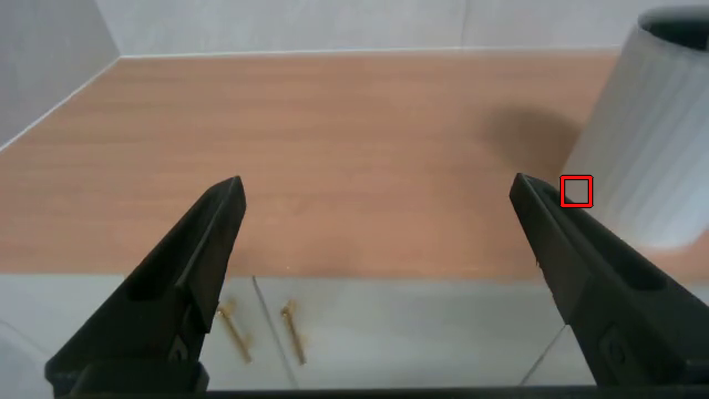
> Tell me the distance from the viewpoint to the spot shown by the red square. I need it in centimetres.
roughly 35.7 centimetres
